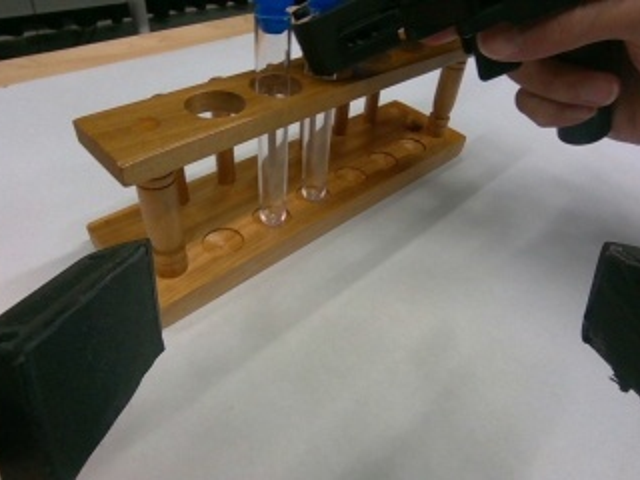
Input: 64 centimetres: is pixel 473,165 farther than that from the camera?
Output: No.
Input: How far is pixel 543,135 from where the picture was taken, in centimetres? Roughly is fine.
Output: 35 centimetres from the camera.
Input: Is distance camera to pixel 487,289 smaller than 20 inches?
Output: Yes.
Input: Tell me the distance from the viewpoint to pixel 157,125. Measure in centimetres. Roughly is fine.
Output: Pixel 157,125 sits about 15 centimetres away.
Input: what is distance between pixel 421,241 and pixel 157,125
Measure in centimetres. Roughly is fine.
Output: Roughly 15 centimetres in a straight line.
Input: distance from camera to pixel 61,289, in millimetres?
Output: I'd estimate 69 millimetres.
